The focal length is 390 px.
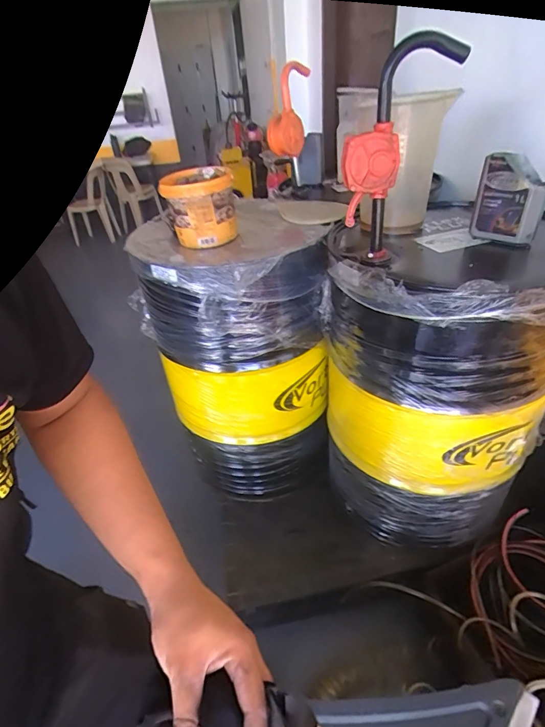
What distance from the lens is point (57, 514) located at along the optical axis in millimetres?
549

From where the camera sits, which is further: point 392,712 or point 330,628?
point 330,628

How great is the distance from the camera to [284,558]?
1.189 m

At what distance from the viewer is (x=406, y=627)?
3.389ft

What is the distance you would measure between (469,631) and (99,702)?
86.4 cm

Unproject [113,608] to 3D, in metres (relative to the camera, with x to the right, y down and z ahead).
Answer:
(-0.239, 0.368, 0.588)

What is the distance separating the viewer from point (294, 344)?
1.036 meters

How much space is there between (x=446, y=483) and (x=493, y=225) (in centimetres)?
60.6

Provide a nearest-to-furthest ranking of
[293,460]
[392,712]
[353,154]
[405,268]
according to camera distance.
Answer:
1. [392,712]
2. [353,154]
3. [405,268]
4. [293,460]

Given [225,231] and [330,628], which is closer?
[225,231]

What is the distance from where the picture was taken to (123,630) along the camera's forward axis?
57.8cm

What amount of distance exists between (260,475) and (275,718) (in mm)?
1019

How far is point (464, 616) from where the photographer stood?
3.055ft

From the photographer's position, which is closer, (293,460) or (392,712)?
(392,712)

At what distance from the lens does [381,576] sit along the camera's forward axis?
106.9 centimetres

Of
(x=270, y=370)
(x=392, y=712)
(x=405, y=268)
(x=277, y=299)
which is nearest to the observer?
(x=392, y=712)

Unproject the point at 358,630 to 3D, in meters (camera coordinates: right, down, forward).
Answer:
(0.237, 0.736, 1.077)

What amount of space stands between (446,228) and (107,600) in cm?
99.6

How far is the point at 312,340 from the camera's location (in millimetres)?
1072

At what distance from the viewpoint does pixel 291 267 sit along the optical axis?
945 mm

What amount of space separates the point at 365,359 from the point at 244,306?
1.021 feet

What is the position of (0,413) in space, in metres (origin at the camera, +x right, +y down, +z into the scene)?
(-0.170, 0.031, 0.244)

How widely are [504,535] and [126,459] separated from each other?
3.638 ft
